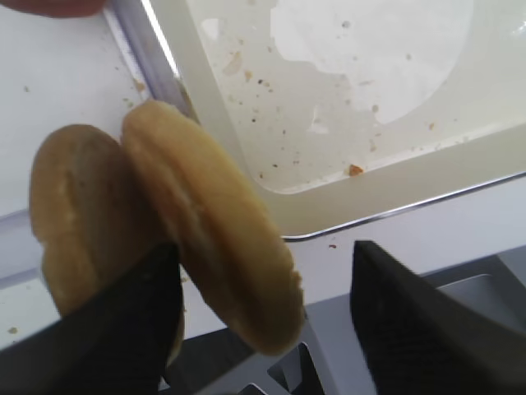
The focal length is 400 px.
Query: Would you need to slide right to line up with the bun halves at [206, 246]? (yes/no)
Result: no
